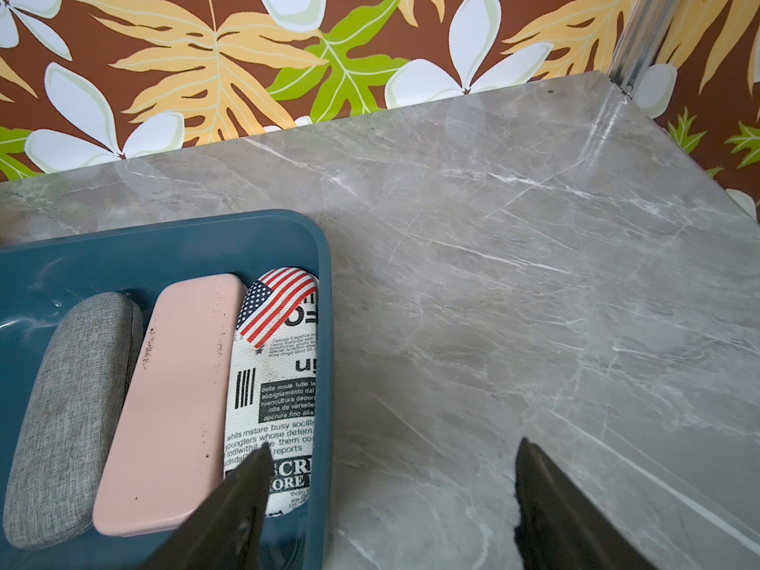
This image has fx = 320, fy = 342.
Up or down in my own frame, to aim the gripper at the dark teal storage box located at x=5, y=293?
To aim directly at the dark teal storage box located at x=5, y=293, the end effector must shift, in its own frame, down.
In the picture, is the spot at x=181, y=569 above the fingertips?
No.
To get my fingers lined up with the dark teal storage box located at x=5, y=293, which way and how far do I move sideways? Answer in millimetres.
Roughly 332 mm left for the dark teal storage box located at x=5, y=293.
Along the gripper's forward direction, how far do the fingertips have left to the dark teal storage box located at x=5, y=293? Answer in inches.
About 7.1 in along the axis.
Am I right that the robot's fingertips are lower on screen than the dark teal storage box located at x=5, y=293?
Yes.
